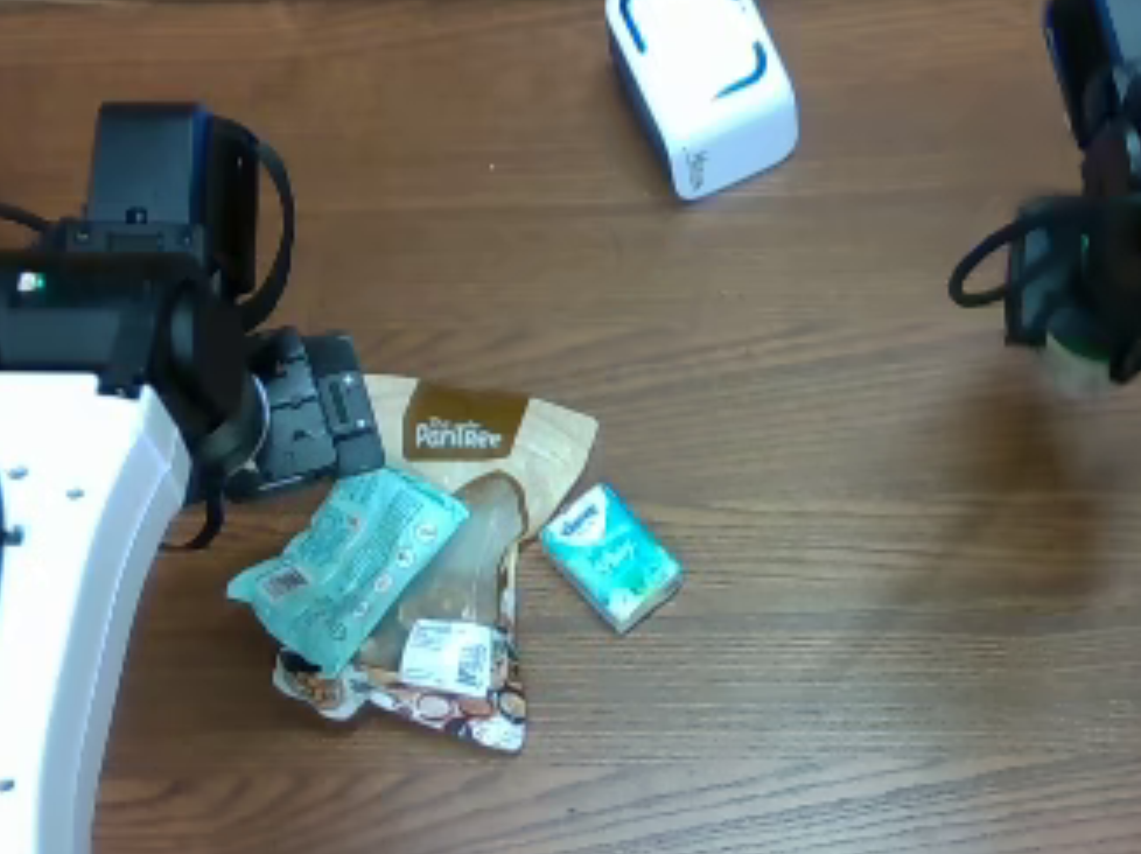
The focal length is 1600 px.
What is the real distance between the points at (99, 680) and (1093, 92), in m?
0.44
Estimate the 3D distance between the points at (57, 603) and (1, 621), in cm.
1.5
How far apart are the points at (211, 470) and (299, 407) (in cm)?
6.4
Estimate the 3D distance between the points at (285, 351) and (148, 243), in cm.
12.9
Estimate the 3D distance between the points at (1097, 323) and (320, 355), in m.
0.36
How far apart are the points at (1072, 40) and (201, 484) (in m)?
0.41
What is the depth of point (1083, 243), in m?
0.70
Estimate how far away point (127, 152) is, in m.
0.58
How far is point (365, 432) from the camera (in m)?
0.72
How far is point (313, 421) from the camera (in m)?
0.70
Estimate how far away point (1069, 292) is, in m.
0.74
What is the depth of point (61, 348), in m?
0.50
